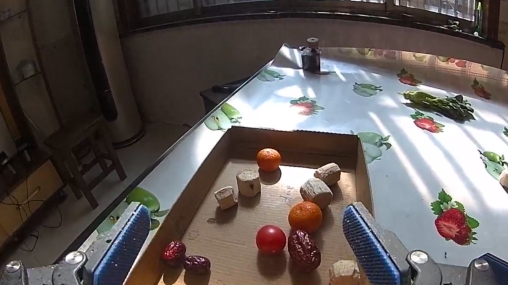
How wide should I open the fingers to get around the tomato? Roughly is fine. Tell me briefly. It's about 3 centimeters across.
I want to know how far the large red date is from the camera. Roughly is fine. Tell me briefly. 21 centimeters or so.
